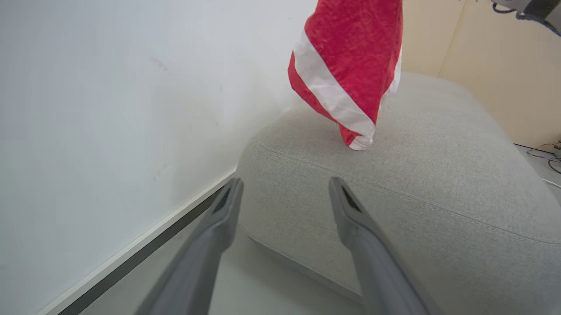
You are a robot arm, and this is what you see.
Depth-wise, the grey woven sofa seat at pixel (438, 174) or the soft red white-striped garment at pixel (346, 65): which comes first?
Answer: The soft red white-striped garment.
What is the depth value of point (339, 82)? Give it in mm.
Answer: 278 millimeters.
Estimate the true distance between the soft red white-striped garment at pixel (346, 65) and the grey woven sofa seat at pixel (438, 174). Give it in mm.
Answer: 212 millimeters.
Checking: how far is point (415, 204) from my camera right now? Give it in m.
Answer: 0.29 meters.
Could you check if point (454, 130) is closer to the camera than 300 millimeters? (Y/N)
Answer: N.
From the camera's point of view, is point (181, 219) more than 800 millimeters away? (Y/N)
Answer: N.
